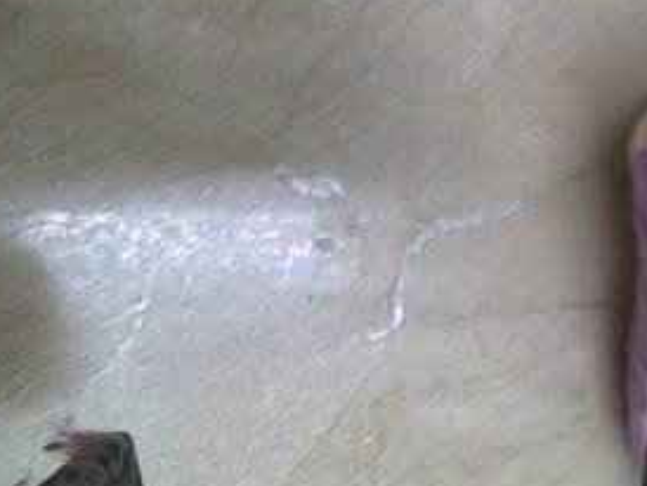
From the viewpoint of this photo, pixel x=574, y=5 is one hundred twenty-two millimetres away.
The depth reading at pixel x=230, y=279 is one hundred sixteen millimetres.
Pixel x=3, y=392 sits one hundred nine millimetres from the camera.
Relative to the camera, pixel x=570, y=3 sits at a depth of one hundred twenty-one millimetres.
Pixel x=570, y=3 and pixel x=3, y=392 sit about eighty-six millimetres from each other.
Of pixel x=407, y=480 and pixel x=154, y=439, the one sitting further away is pixel x=407, y=480.
